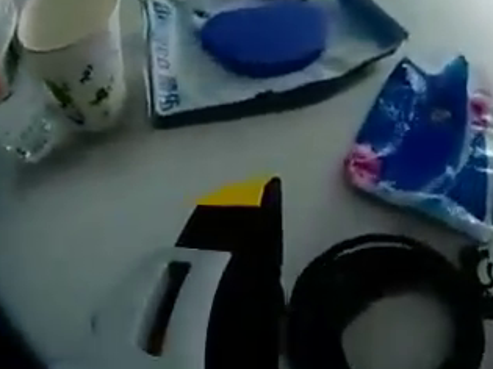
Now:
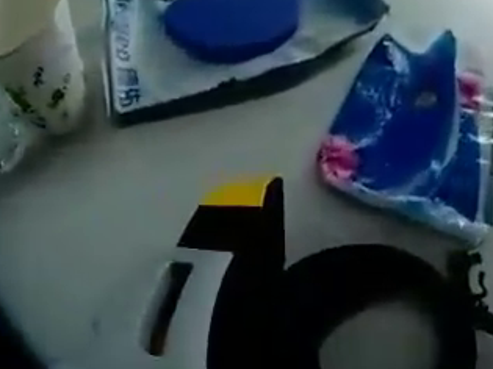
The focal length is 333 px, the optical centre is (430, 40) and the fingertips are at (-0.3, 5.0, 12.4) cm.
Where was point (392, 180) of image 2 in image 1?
[411, 184]
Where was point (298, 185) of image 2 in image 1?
[326, 186]
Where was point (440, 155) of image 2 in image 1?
[454, 162]
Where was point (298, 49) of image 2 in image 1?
[326, 67]
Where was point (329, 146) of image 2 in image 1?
[355, 153]
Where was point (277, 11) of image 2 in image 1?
[306, 33]
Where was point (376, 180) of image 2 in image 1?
[397, 183]
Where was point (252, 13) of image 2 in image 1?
[283, 33]
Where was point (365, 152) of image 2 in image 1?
[386, 159]
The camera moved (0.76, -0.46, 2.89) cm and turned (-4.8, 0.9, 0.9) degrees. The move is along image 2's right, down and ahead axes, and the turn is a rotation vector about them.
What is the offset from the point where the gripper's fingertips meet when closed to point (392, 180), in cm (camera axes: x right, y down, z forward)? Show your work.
In image 1: (411, 184)
Lens distortion: significant, but it mostly cancels in the depth
Without the rotation = (411, 184) rotated by (4.8, -0.9, -0.9) degrees = (408, 152)
Shift in y = 152 - 180 = -28 px
Pixels from centre = 152 - 40 = 112 px
Depth = (focal length · move down - pixels from centre · move ahead) / shift = (333 · (-0.46) - 112 · 2.89) / (-28) = (-153.18 - 323.68) / (-28) = -476.86 / (-28) = 17.0 cm
Right of the camera ≈ -2.1 cm
Down from the camera ≈ 7.7 cm
Offset = (right, down, depth) - fingertips = (-2.1, 7.7, 17.0) - (-0.3, 5.0, 12.4) = (-1.8, 2.7, 4.6) cm
Is that point where the fingertips would close? no
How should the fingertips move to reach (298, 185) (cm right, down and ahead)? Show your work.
In image 1: (326, 186)
Lens distortion: significant, but it mostly cancels in the depth
Without the rotation = (326, 186) rotated by (4.8, -0.9, -0.9) degrees = (326, 156)
Shift in y = 156 - 185 = -29 px
Pixels from centre = 156 - 40 = 116 px
Depth = (focal length · move down - pixels from centre · move ahead) / shift = (333 · (-0.46) - 116 · 2.89) / (-29) = (-153.18 - 335.24) / (-29) = -488.42 / (-29) = 16.8 cm
Right of the camera ≈ -7.7 cm
Down from the camera ≈ 8.4 cm
Offset = (right, down, depth) - fingertips = (-7.7, 8.4, 16.8) - (-0.3, 5.0, 12.4) = (-7.4, 3.4, 4.4) cm
Is that point where the fingertips would close? no
